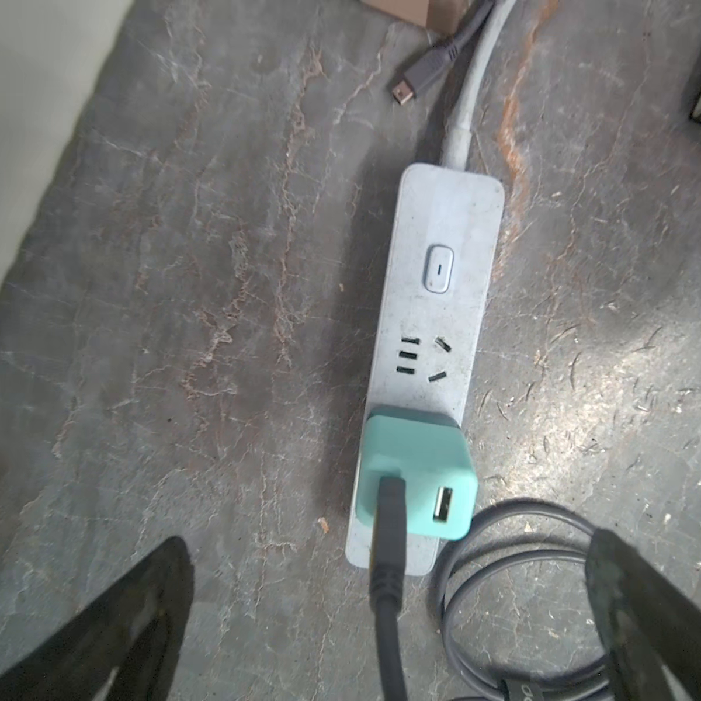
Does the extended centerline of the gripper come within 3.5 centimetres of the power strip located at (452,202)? No
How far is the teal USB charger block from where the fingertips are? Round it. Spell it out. Five centimetres
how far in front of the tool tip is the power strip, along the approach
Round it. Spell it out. Ten centimetres
